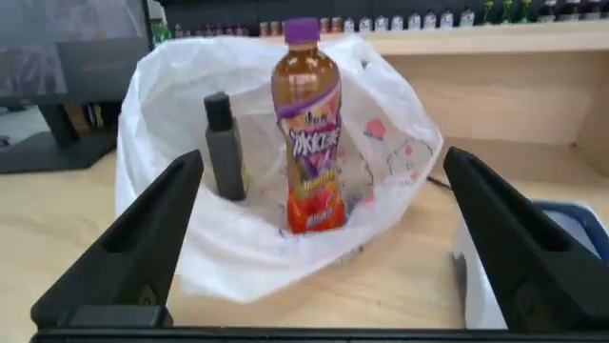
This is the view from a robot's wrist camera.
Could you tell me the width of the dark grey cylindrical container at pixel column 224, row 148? 0.034 meters
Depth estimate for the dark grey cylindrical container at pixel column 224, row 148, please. 0.334 meters
